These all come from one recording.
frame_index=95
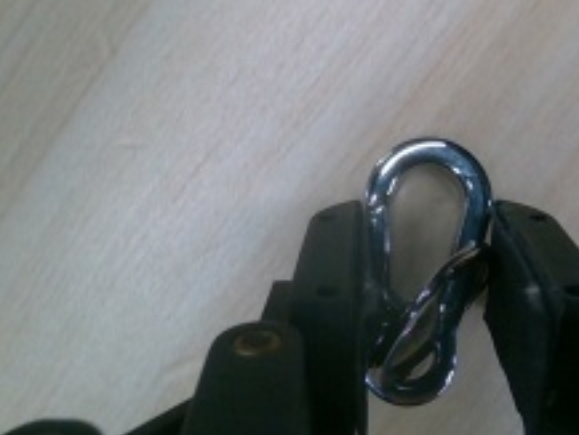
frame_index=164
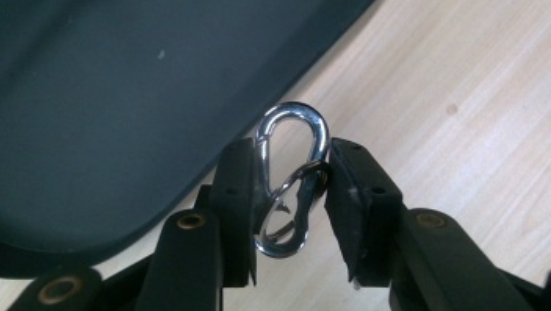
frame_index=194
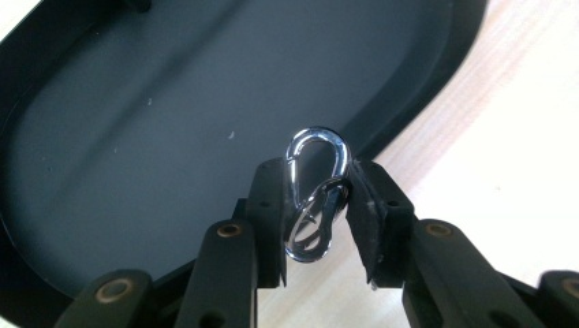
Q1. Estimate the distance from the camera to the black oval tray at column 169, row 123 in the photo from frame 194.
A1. 163mm

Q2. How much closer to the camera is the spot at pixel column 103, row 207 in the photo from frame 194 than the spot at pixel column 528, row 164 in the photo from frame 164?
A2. 36mm

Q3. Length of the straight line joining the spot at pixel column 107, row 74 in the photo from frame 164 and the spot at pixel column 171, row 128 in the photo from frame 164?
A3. 42mm

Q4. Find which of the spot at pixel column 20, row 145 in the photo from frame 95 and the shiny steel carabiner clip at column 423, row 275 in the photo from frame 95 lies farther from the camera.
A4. The spot at pixel column 20, row 145 in the photo from frame 95

